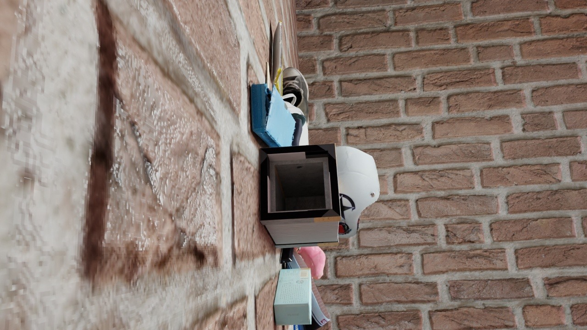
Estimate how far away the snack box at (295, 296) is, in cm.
93.6
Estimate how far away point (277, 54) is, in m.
1.14
